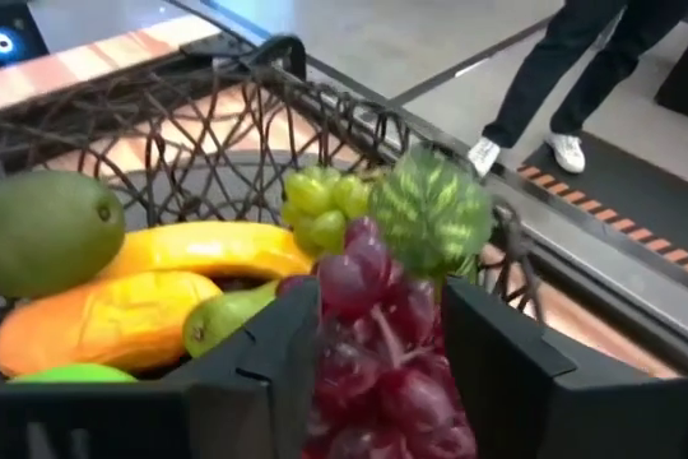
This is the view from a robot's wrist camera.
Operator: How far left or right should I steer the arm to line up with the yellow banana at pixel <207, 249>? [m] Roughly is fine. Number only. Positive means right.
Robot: -0.09
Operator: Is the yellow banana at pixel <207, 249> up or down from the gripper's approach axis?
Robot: down
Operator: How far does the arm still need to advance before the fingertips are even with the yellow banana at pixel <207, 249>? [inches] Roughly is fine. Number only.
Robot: 5
